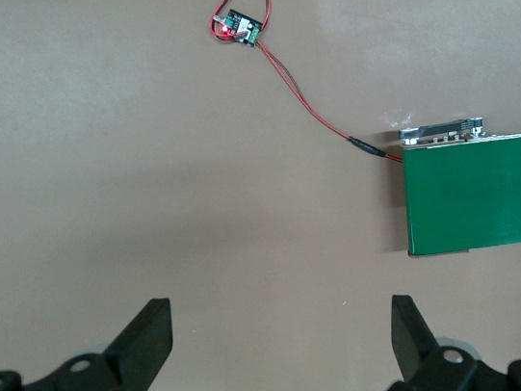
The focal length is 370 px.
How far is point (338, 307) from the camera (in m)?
0.603
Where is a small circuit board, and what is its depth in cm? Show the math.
Location: (237, 24)
Opposite edges: (223, 20), (258, 36)
Span in pixels = sqrt((258 - 223)**2 + (36 - 20)**2) = 38 px
Real span ~ 5.2 cm
Distance = focal length * real span / span in pixels = 370 * 5.2 / 38 = 50.6 cm
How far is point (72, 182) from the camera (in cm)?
55.8
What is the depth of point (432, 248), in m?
0.510
